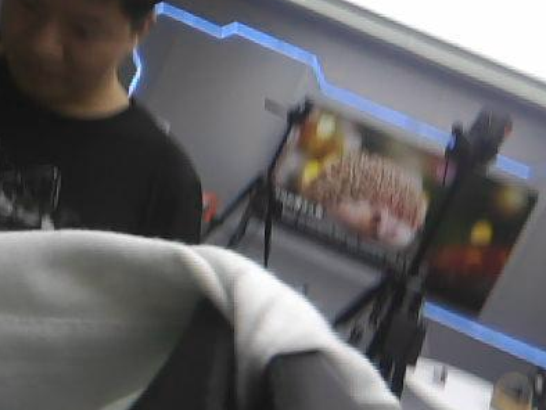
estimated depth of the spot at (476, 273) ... 4.66 m
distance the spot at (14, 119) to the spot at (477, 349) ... 4.27 m
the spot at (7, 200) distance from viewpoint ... 0.73 m
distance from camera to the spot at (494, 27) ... 3.71 m
